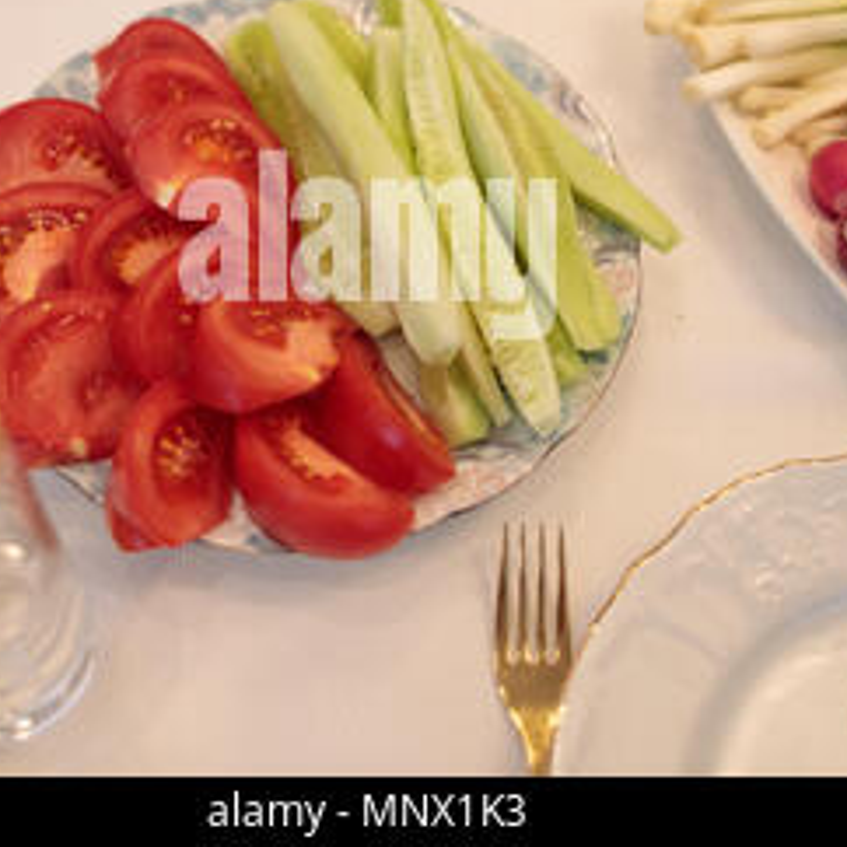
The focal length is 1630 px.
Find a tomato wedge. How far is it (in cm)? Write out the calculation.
Position in the image: (313, 491)
Endpoints: (236, 432), (393, 544)
Size in the image = sqrt((393 - 236)^2 + (544 - 432)^2) = 193 px
Real size: about 5.8 cm
Distance from the camera = focal length * real size / size in the image = 1630 * 5.8 / 193 = 49.0 cm
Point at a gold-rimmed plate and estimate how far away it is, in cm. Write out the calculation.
Position in the image: (600, 246)
Endpoints: (180, 8), (565, 435)
Size in the image = sqrt((565 - 180)^2 + (435 - 8)^2) = 575 px
Real size: about 19.0 cm
Distance from the camera = focal length * real size / size in the image = 1630 * 19.0 / 575 = 53.9 cm
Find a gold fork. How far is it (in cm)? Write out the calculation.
Position in the image: (533, 645)
Endpoints: (523, 526), (537, 775)
Size in the image = sqrt((537 - 523)^2 + (775 - 526)^2) = 249 px
Real size: about 7.7 cm
Distance from the camera = focal length * real size / size in the image = 1630 * 7.7 / 249 = 50.4 cm
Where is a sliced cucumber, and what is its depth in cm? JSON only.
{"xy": [477, 232], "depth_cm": 54.6}
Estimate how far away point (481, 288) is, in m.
0.54
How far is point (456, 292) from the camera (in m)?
0.53
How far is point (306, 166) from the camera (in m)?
0.57
